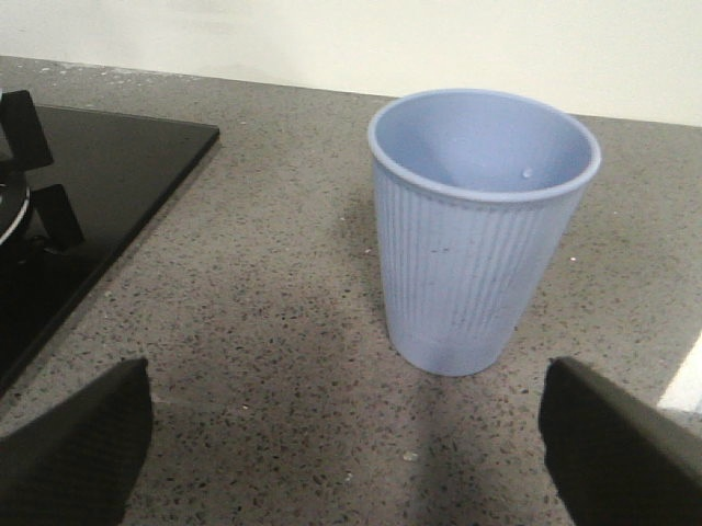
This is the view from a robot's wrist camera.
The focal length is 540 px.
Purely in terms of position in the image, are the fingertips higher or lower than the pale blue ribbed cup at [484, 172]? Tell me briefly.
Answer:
In the image, the fingertips appear lower than the pale blue ribbed cup at [484, 172].
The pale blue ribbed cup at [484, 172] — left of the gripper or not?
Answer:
No
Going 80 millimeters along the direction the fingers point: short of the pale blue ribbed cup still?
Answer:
Yes
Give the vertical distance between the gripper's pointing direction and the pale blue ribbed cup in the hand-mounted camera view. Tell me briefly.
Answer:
I'd say 19 millimeters up.
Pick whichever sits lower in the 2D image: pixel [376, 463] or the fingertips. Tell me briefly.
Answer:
In the 2D image, pixel [376, 463] appears lower than the fingertips.
